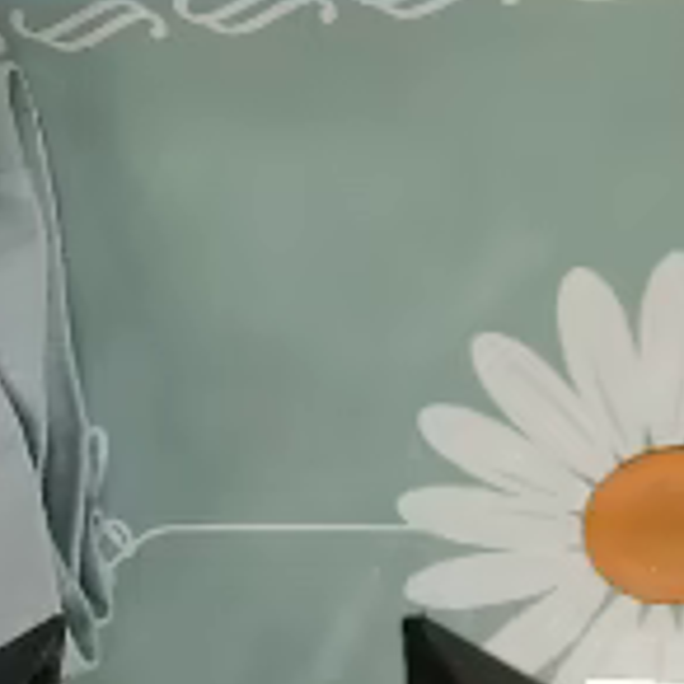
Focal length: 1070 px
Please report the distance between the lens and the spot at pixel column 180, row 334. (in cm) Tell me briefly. Somewhere near 24.4 centimeters.
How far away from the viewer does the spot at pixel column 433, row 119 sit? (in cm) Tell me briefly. Looks like 22.8 centimeters.
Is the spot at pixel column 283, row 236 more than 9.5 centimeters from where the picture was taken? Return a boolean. true
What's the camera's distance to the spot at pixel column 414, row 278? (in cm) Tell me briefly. 23.6 centimeters or so.
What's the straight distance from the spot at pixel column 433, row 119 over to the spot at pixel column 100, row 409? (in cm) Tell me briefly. About 10.0 centimeters apart.
